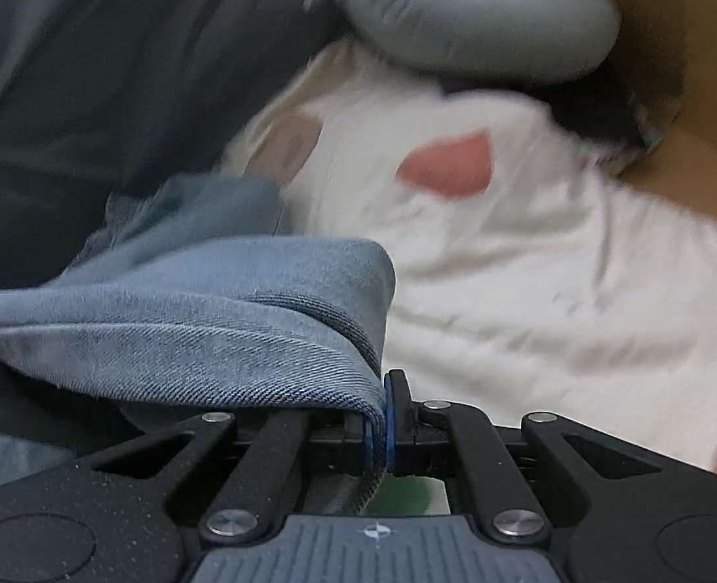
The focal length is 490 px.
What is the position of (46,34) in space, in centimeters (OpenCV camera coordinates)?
(-31.9, -25.2, 36.6)

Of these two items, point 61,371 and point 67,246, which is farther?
point 67,246

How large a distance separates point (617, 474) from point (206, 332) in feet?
0.305

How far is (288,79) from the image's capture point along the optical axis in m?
0.454

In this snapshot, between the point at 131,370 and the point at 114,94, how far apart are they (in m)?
0.421

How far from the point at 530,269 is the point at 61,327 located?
11.16 inches

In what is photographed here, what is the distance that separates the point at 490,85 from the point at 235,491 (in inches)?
15.81

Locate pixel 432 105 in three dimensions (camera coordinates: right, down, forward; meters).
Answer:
(0.060, -0.154, 0.382)

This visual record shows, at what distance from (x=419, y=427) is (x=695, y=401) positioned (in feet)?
0.704

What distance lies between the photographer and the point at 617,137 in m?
0.379

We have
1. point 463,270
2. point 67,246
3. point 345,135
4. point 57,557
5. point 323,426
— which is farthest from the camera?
point 67,246

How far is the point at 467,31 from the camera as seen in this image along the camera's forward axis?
0.342 metres

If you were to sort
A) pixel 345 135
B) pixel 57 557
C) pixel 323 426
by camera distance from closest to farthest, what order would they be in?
pixel 57 557
pixel 323 426
pixel 345 135

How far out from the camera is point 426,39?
0.362 meters

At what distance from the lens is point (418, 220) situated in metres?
0.340

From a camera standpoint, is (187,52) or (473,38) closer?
(473,38)

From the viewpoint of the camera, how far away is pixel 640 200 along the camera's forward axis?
0.334 m

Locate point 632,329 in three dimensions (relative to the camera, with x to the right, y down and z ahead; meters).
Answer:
(0.169, 0.025, 0.267)

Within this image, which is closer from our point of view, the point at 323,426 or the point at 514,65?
the point at 323,426

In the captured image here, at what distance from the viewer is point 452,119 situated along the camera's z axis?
363mm

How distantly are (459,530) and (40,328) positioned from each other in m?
0.116

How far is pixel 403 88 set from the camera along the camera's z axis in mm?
415

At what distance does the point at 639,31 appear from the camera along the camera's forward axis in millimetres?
396
